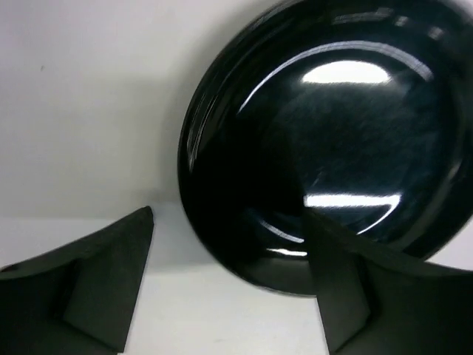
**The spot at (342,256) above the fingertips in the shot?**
No.

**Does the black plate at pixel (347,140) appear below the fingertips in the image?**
No.

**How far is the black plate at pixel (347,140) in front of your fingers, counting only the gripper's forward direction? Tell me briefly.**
1.5cm ahead.

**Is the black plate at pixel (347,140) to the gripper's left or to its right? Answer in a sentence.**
I'm going with right.

